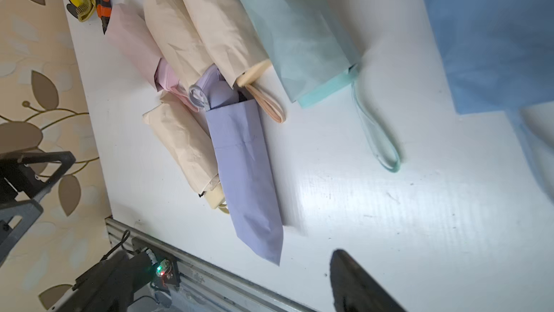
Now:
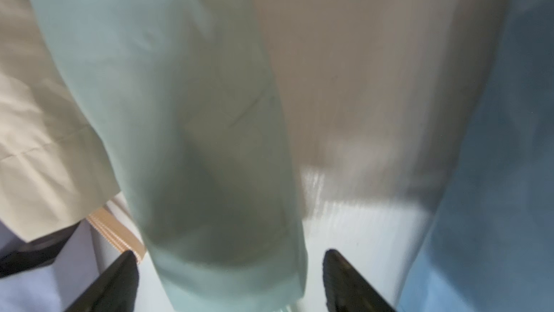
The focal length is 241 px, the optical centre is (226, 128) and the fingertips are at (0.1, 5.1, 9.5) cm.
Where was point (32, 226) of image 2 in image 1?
[237, 71]
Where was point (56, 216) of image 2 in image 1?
[244, 65]
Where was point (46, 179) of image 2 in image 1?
[240, 53]
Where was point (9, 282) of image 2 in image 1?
[231, 107]
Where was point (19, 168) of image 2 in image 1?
[233, 51]
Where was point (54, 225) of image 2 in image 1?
[243, 69]
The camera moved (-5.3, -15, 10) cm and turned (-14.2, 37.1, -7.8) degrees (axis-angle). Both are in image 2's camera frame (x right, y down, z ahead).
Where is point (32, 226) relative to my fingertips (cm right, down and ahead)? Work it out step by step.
Match in image 1: (237, 71)
Lens distortion: small
With the camera's turn undone = (237, 71) rotated by (14.2, -37.1, 7.8) degrees = (68, -30)
Shift in y = -30 - 226 = -256 px
Pixels from centre = -30 - 128 = -158 px
Depth = (focal length * move down - pixels from centre * move ahead) / shift = (241 * (-15) - (-158) * 10) / (-256) = (-3615 - (-1580)) / (-256) = -2035 / (-256) = 7.9 cm
Right of the camera ≈ -6.4 cm
Down from the camera ≈ 3.0 cm
From the fingertips = (right, down, depth) - fingertips = (-6.4, 3.0, 7.9) - (0.1, 5.1, 9.5) = (-6.5, -2.1, -1.6) cm
Is that point where the fingertips would close? no
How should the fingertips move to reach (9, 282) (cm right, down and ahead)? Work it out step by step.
Match in image 1: (231, 107)
Lens distortion: small
With the camera's turn undone = (231, 107) rotated by (14.2, -37.1, 7.8) degrees = (55, 17)
Shift in y = 17 - 282 = -265 px
Pixels from centre = 17 - 128 = -111 px
Depth = (focal length * move down - pixels from centre * move ahead) / shift = (241 * (-15) - (-111) * 10) / (-265) = (-3615 - (-1110)) / (-265) = -2505 / (-265) = 9.5 cm
Right of the camera ≈ -8.6 cm
Down from the camera ≈ 5.6 cm
From the fingertips = (right, down, depth) - fingertips = (-8.6, 5.6, 9.5) - (0.1, 5.1, 9.5) = (-8.7, 0.5, 0.0) cm
Is that point where the fingertips would close? no
